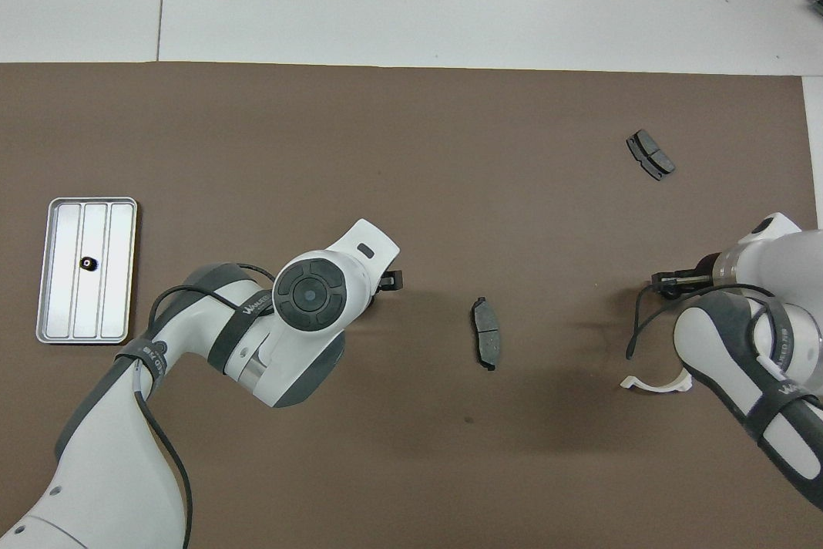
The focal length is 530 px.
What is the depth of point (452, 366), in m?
0.860
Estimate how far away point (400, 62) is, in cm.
93.4
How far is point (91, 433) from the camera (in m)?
0.415
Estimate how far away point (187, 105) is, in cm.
92.2
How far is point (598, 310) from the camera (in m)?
0.874
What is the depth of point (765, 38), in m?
0.944
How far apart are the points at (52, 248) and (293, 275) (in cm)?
59.4
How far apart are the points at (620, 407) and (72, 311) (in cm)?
90.2
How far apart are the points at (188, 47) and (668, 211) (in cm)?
87.9
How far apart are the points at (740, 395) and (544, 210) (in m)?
0.445
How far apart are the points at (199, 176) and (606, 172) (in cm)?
69.3
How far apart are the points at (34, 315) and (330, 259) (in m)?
0.616
